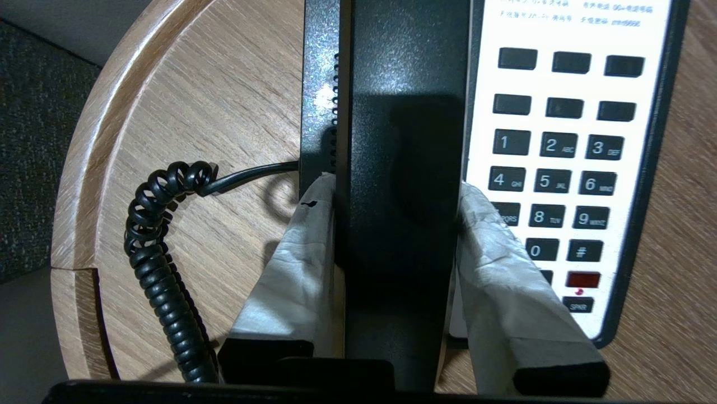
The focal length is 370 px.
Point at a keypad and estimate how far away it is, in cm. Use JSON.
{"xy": [511, 142], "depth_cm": 15.2}
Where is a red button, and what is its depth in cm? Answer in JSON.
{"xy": [581, 279], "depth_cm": 16.7}
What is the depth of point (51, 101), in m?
0.41
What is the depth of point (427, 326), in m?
0.12
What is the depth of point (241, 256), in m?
0.20
